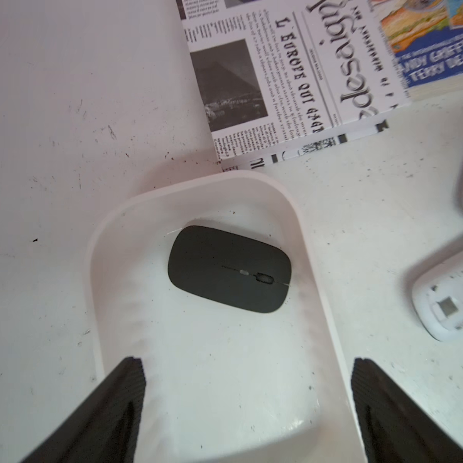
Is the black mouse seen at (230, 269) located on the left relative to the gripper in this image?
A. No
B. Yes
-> B.
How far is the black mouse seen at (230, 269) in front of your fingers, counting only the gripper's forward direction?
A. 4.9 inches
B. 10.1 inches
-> A.
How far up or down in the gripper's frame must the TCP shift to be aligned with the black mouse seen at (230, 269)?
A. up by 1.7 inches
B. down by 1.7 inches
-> B.
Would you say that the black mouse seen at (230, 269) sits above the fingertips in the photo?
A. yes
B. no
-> A.
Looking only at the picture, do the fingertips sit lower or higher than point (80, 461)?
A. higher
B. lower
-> A.
